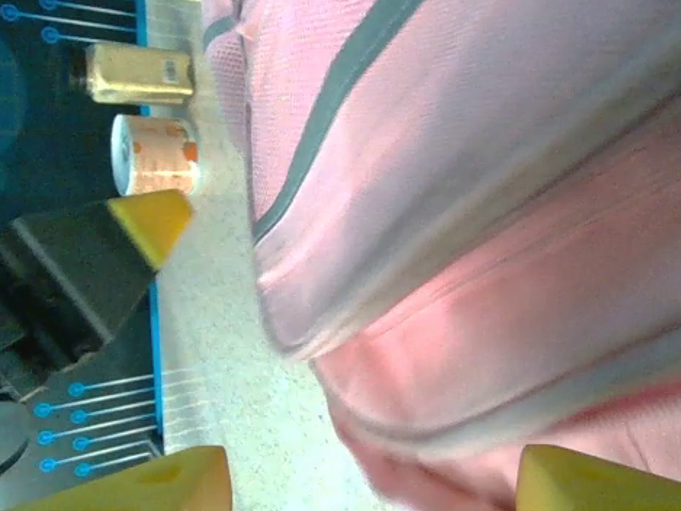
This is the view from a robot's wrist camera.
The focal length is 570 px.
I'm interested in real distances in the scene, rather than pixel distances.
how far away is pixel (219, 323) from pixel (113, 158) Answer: 18.9 cm
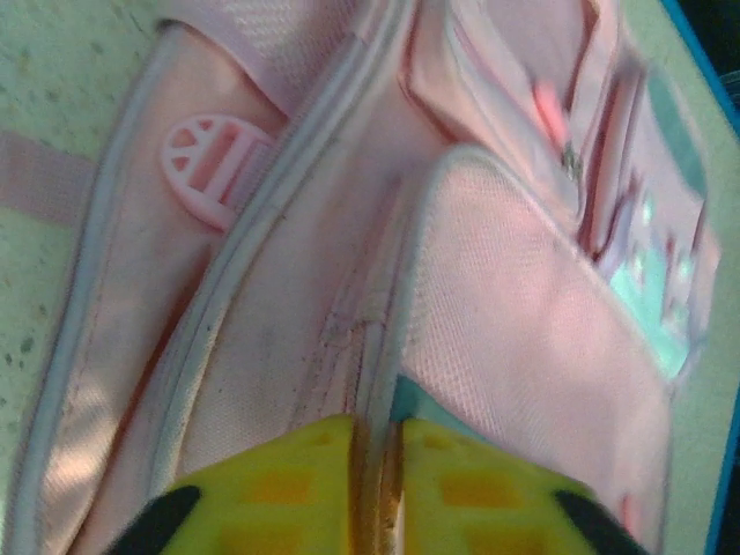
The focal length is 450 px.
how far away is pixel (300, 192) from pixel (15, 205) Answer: 9.4 cm
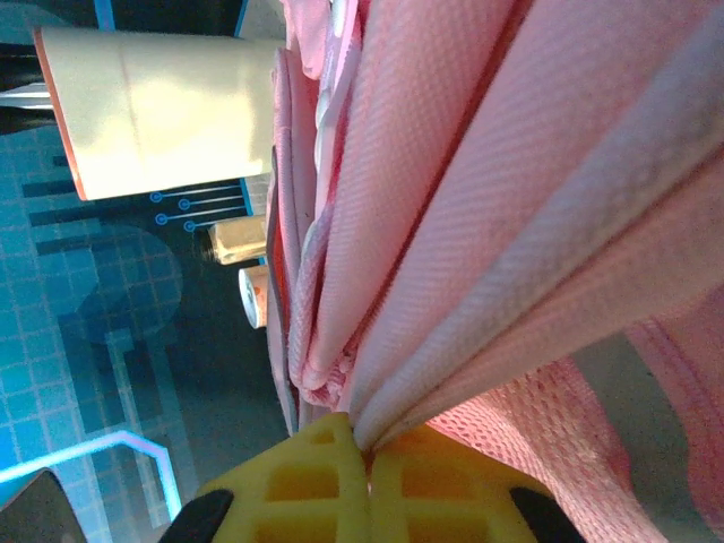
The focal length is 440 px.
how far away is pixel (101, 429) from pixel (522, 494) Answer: 72.6 cm
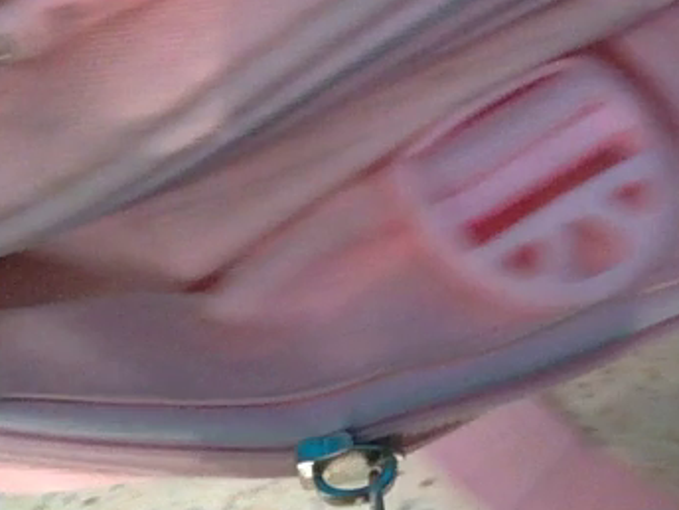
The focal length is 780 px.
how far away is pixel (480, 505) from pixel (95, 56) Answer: 11.4 cm
